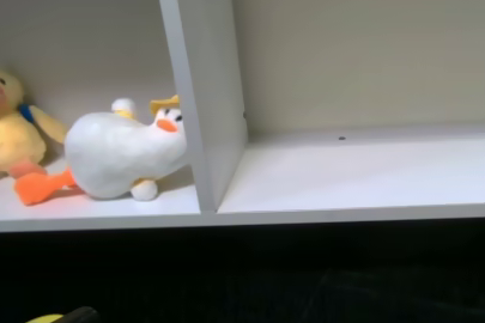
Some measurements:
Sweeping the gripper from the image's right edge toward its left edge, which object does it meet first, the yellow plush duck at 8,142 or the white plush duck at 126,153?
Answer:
The white plush duck.
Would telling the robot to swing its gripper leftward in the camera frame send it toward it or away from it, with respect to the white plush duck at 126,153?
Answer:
Toward it.
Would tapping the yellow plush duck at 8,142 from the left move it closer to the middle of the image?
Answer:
Yes.
